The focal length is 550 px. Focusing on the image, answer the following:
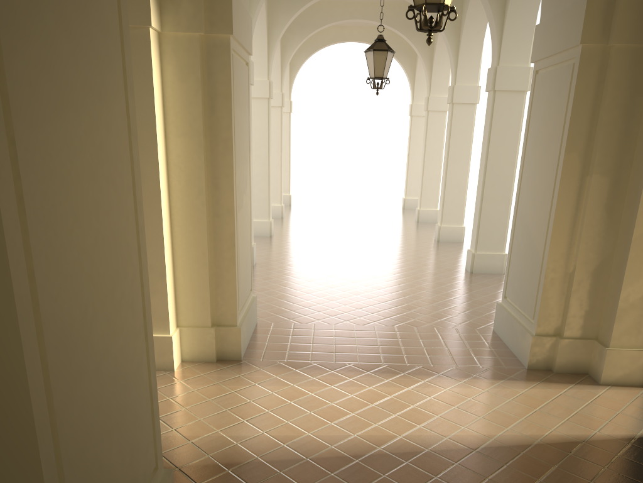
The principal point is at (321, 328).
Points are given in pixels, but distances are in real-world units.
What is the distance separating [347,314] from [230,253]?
2.79 meters

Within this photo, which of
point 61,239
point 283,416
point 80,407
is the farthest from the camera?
point 283,416

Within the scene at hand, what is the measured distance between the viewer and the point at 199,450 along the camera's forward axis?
4791 millimetres

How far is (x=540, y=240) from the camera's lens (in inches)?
258

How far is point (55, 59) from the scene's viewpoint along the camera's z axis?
2113mm

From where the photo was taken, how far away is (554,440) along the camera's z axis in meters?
5.11

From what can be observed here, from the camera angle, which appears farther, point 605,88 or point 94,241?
point 605,88

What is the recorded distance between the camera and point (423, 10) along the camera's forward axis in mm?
4219

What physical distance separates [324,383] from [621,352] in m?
3.38

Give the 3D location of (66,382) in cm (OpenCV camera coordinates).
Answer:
(-106, 22, 229)

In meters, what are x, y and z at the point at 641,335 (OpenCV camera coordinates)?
(3.61, 0.07, 6.20)

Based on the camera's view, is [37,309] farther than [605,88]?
No

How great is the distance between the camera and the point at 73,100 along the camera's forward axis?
2272mm

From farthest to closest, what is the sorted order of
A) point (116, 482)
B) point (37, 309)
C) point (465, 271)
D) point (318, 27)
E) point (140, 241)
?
point (318, 27), point (465, 271), point (140, 241), point (116, 482), point (37, 309)

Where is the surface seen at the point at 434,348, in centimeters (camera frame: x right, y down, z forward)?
(150, 26, 732)

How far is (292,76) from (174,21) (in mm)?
16918

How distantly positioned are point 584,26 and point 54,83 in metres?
5.44

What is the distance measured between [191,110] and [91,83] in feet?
11.7

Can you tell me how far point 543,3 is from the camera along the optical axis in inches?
262

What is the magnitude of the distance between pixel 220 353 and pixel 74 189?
4521 millimetres

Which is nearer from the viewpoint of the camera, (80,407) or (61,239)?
(61,239)

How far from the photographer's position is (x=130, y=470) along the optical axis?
309 cm

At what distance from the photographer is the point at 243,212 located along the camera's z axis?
6909mm
